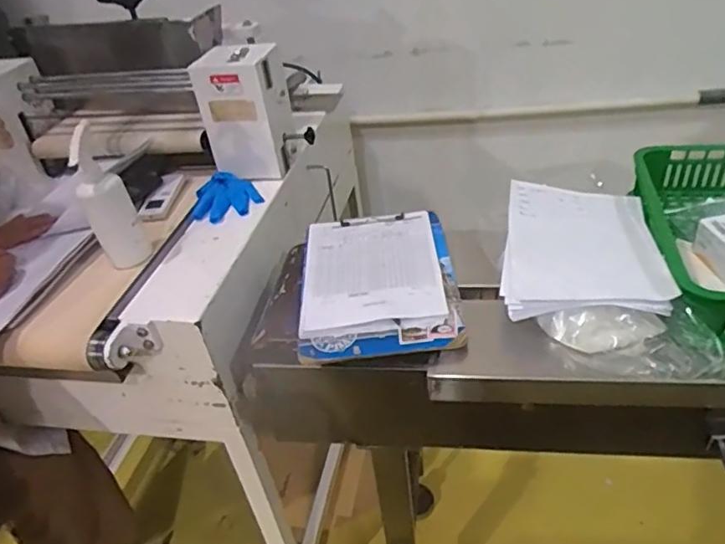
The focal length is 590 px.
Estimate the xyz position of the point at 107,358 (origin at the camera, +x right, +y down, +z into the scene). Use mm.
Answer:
(-353, 120, 816)

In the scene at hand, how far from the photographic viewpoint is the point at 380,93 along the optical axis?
1.695 m

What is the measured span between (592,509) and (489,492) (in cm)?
27.1

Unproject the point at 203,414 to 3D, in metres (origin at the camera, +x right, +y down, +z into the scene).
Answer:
(-0.260, 0.235, 0.960)

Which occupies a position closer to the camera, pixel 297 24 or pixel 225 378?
pixel 225 378

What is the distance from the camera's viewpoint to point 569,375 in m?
0.771

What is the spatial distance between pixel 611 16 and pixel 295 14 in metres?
0.810

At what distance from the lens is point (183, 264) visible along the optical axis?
93.4 cm

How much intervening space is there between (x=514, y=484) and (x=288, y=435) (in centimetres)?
84.0

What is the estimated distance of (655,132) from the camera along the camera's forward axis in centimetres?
158.9

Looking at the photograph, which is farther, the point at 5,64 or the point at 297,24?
the point at 297,24

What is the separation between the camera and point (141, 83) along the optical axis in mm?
1121

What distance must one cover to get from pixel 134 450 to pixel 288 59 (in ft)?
3.966

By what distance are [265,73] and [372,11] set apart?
63.8 cm

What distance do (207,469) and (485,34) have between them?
1438mm

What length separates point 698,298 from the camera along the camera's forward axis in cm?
72.7

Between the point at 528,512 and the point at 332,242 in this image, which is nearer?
the point at 332,242

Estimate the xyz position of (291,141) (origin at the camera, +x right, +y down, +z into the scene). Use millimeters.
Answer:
(-139, -255, 1161)

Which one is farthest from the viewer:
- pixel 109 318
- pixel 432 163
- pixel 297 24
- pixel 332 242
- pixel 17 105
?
pixel 432 163

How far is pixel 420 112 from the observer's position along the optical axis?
1.736 m

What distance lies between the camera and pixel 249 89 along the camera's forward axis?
1032 millimetres

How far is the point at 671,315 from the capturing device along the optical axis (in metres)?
0.762

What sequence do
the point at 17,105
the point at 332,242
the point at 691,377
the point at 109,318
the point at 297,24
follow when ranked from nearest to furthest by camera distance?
the point at 691,377, the point at 109,318, the point at 332,242, the point at 17,105, the point at 297,24
